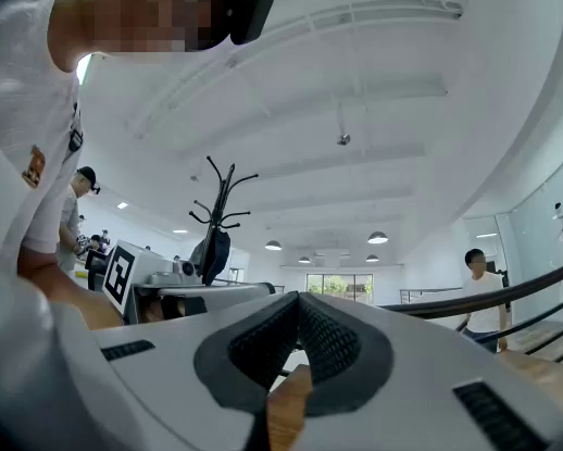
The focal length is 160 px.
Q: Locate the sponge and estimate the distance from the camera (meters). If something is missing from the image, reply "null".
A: null
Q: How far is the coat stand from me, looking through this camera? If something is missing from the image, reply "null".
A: Roughly 0.9 metres
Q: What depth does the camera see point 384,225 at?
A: Roughly 5.2 metres
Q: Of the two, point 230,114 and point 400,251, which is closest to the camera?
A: Point 230,114
